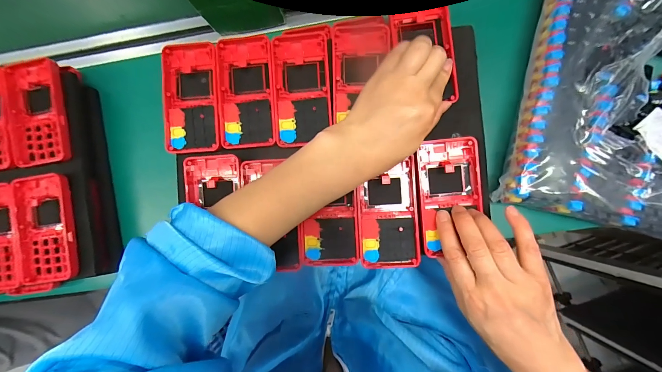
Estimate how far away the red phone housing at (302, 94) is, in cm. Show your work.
Opposite edges: (298, 28), (303, 145)
Actual size ≈ 12.8 cm
Size in pixels = √((303 − 298)² + (145 − 28)²) = 117 px
Focal length ≈ 280 px
Depth = focal length × actual size / size in pixels = 280 × 12.8 / 117 = 30.6 cm
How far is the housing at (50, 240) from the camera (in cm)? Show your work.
Opposite edges: (38, 175), (54, 282)
Actual size ≈ 12.6 cm
Size in pixels = √((54 − 38)² + (282 − 175)²) = 108 px
Depth = focal length × actual size / size in pixels = 280 × 12.6 / 108 = 32.7 cm
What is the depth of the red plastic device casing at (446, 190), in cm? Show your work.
Opposite edges: (427, 141), (438, 256)
Actual size ≈ 12.2 cm
Size in pixels = √((438 − 427)² + (256 − 141)²) = 116 px
Depth = focal length × actual size / size in pixels = 280 × 12.2 / 116 = 29.4 cm
